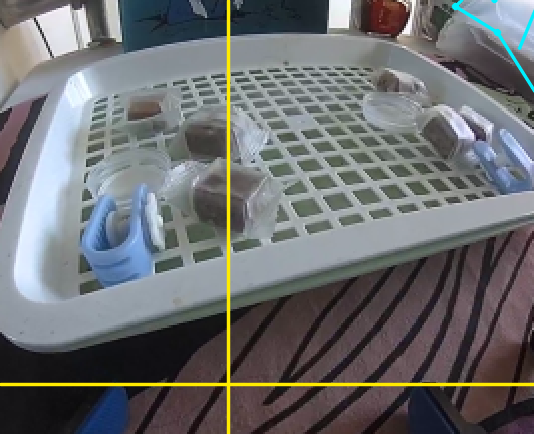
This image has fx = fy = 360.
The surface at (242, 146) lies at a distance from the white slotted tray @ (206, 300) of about 101 mm.
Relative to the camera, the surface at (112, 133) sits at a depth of 215 mm.
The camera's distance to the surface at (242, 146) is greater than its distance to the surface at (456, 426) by 104 mm.
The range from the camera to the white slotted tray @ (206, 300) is 94 mm.
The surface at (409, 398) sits 108 mm from the camera.
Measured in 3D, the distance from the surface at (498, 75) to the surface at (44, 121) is 494 mm.
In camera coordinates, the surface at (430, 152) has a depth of 206 mm.
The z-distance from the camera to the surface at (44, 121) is 183 mm.
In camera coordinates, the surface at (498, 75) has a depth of 383 mm.
